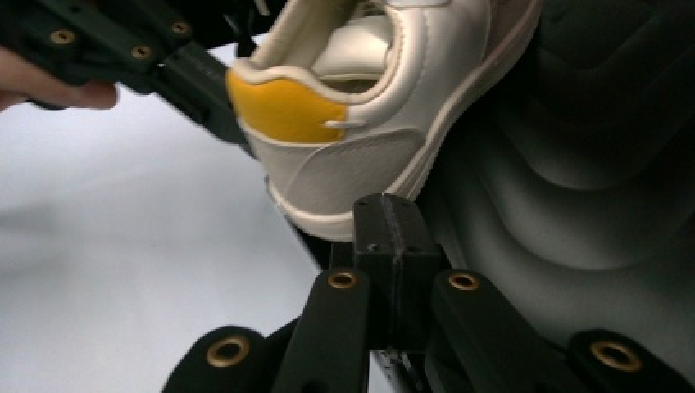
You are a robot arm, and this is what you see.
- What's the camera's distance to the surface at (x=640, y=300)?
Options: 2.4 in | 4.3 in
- 4.3 in
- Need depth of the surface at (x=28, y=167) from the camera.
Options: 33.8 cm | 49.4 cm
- 33.8 cm
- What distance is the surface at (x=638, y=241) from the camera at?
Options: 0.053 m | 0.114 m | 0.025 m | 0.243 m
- 0.114 m
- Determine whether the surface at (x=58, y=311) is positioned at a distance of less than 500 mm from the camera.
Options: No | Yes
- Yes
